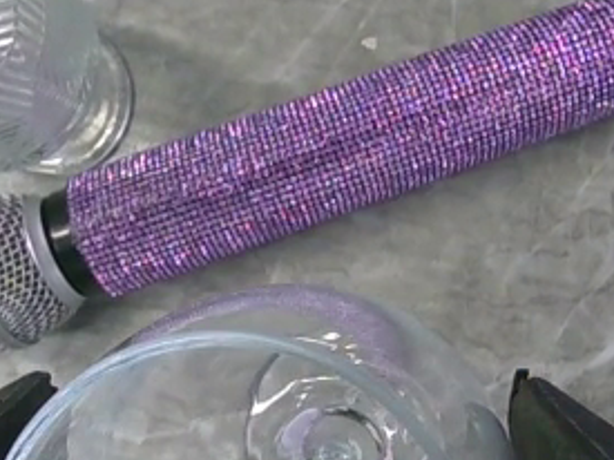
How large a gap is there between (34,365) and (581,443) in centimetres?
24.1

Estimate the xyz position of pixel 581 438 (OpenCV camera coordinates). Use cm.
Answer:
(3.5, 2.7, 11.0)

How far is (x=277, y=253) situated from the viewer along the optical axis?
303 millimetres

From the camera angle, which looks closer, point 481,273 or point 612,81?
point 612,81

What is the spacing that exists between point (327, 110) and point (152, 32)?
84mm

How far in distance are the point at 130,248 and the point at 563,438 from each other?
180 mm

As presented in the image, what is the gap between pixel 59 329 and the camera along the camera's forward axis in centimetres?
30.9

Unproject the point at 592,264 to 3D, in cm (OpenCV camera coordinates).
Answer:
(9.4, 1.2, 28.9)

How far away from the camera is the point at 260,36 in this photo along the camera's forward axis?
0.310 meters

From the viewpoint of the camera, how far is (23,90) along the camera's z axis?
23.4 centimetres

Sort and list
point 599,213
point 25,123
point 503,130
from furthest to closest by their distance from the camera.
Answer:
point 599,213, point 503,130, point 25,123

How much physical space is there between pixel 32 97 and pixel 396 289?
5.16 inches

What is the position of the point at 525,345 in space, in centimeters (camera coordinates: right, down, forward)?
(7.3, 3.8, 28.9)

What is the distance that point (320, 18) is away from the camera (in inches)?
12.13

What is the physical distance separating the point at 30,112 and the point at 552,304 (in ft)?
0.568

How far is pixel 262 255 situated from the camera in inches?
11.93

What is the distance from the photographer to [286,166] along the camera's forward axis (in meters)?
0.265

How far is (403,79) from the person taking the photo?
0.878ft

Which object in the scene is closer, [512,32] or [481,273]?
[512,32]

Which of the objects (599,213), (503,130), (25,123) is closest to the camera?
(25,123)

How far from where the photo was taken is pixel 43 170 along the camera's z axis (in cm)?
31.4

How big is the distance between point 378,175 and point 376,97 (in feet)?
0.076

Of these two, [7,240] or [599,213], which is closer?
[7,240]
